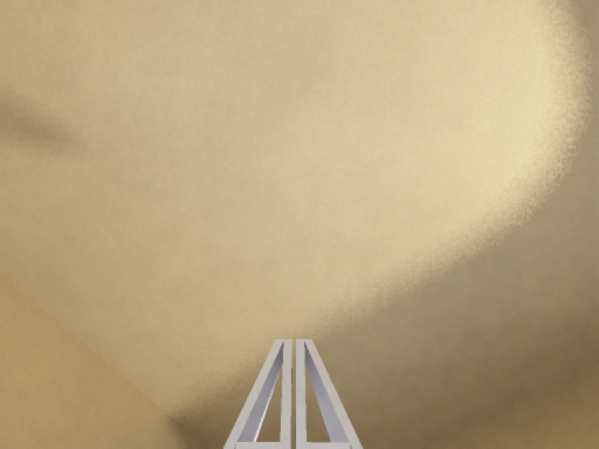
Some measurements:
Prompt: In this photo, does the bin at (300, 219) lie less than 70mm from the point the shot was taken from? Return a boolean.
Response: False

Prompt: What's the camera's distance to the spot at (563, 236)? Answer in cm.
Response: Its depth is about 14.8cm.

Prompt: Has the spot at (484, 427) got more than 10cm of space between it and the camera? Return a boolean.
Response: True

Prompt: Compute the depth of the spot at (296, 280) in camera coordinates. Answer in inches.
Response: 6.1in, roughly.

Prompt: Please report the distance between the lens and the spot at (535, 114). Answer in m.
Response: Somewhere near 0.132m.

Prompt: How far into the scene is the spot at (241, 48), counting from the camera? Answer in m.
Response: It's 0.125m away.

